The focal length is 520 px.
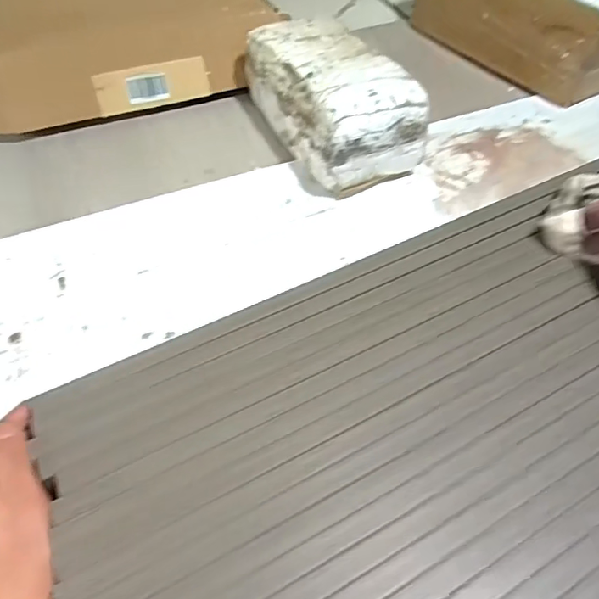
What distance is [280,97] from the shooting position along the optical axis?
601mm

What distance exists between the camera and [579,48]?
2.251ft

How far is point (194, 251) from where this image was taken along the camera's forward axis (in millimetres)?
528

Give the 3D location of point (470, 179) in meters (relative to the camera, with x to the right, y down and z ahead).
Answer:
(0.204, -0.143, 0.626)

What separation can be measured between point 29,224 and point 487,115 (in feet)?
1.908

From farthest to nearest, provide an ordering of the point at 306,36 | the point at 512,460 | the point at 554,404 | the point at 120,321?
the point at 306,36 → the point at 120,321 → the point at 554,404 → the point at 512,460

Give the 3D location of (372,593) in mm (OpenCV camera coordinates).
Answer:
(39, 156, 279)

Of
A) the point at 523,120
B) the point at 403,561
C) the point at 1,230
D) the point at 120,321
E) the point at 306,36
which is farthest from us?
the point at 523,120

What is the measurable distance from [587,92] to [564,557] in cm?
68.9

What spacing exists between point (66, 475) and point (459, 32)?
81.9 cm

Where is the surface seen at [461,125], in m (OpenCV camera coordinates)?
(0.216, -0.233, 0.699)

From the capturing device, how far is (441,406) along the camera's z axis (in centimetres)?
34.6

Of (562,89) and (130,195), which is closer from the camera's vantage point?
(130,195)

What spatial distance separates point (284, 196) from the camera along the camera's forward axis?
0.586m

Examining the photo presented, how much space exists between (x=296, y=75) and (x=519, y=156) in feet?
0.988

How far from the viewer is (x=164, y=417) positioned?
347 millimetres

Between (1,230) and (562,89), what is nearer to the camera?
(1,230)

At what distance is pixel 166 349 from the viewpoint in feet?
1.239

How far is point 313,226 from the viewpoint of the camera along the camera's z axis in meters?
0.555

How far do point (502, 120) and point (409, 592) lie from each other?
24.48 inches

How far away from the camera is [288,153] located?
0.641 m

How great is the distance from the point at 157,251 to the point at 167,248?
0.035ft
